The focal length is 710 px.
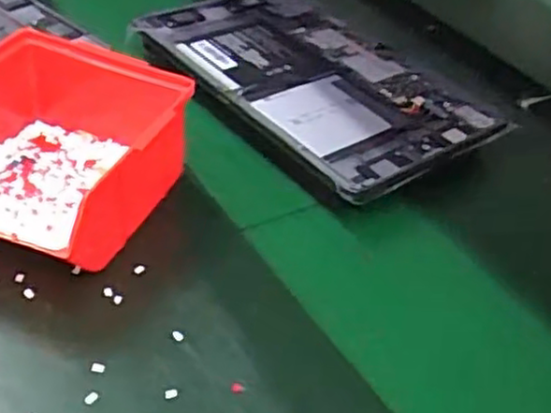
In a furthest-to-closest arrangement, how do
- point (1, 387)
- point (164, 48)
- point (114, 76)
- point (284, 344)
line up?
point (164, 48) → point (114, 76) → point (284, 344) → point (1, 387)

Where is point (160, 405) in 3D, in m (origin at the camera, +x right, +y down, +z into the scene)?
(-0.052, 0.089, 0.327)

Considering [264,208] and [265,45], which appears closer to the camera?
[264,208]

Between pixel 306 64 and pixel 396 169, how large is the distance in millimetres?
142

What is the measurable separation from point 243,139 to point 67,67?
0.130 meters

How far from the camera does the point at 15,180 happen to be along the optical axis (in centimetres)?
42.0

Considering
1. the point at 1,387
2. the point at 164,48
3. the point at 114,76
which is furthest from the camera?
the point at 164,48

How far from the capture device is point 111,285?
0.375 m

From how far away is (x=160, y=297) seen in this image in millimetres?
372

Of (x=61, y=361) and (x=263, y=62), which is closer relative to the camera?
(x=61, y=361)

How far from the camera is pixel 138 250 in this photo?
1.296ft

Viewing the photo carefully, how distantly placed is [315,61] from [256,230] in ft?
0.585

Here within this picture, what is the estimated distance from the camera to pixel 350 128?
1.610 feet

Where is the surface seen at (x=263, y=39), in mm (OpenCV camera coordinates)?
(-10, -137, 582)

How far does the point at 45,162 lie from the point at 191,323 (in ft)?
0.495

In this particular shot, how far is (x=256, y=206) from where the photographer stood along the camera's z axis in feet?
1.540

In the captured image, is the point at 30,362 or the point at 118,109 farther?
the point at 118,109

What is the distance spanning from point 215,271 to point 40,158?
0.138 metres

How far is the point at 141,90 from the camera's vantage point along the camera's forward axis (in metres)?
0.428

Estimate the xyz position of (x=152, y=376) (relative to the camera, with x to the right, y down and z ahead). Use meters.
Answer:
(-0.057, 0.079, 0.336)

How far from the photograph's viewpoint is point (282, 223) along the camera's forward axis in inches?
17.95

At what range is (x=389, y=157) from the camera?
0.473 m
